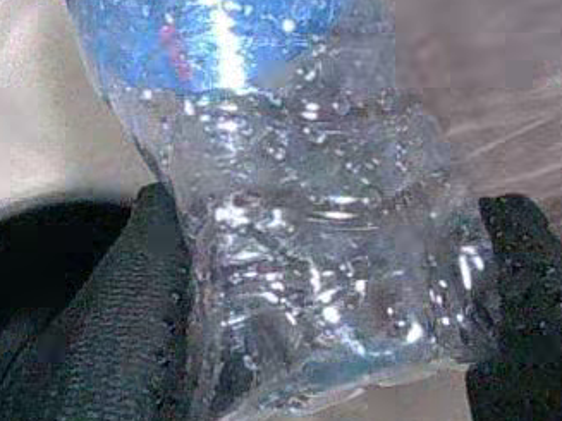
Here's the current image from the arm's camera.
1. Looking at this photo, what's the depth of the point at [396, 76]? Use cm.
About 10.1 centimetres
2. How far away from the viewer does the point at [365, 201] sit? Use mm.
About 85 millimetres
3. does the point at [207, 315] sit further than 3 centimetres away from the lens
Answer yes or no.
Yes
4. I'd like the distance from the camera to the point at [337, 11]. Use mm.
About 99 millimetres
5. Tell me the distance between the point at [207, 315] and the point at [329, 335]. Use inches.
About 0.5 inches
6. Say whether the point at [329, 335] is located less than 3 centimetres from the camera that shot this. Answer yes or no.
No
